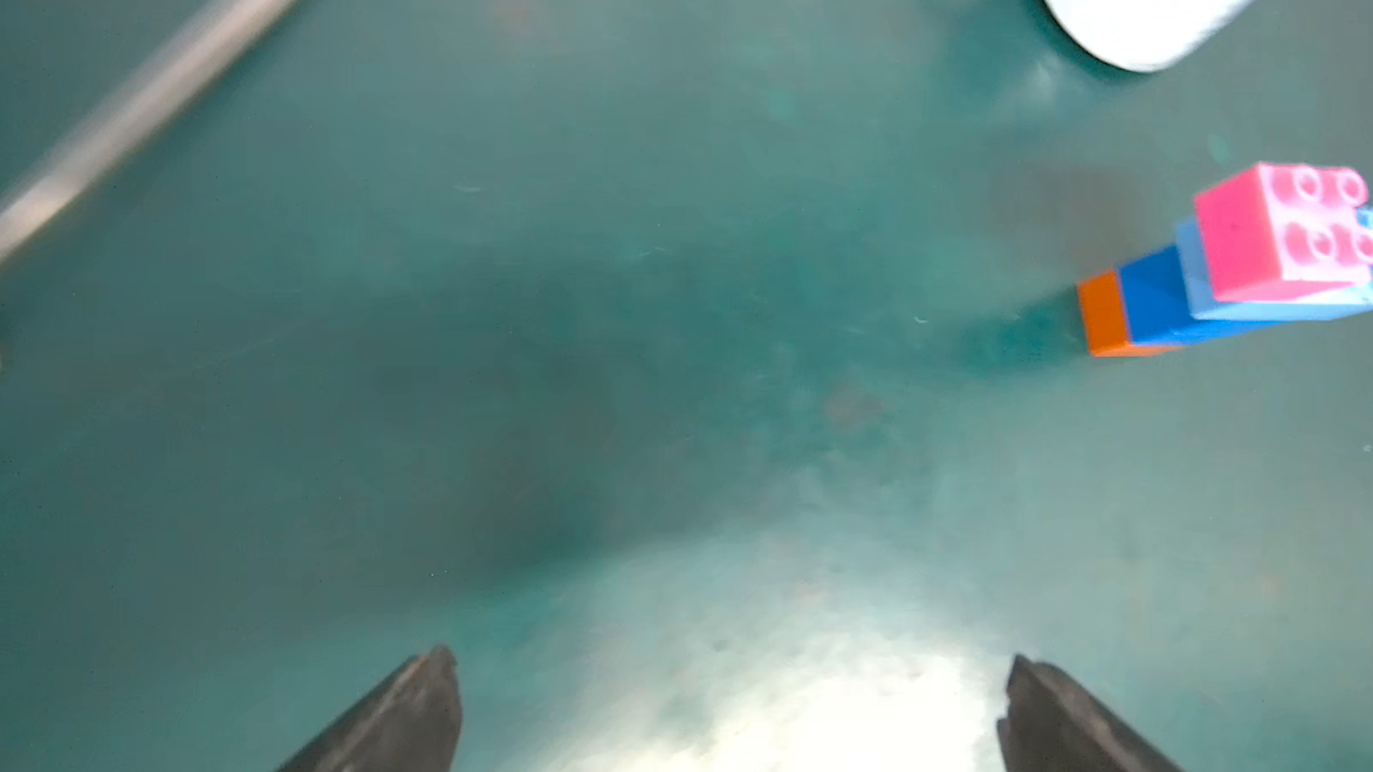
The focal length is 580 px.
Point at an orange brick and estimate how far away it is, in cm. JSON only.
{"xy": [1097, 291], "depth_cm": 24.5}
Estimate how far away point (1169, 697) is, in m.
0.225
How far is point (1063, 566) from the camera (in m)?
0.224
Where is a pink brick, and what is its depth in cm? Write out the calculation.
Position in the image: (1286, 242)
Endpoints: (1276, 166), (1303, 296)
Span in the image = sqrt((1303 - 1276)**2 + (296 - 166)**2) = 133 px
Actual span ~ 3.5 cm
Depth = focal length * actual span / span in the image = 580 * 3.5 / 133 = 15.3 cm
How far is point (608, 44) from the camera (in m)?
0.220
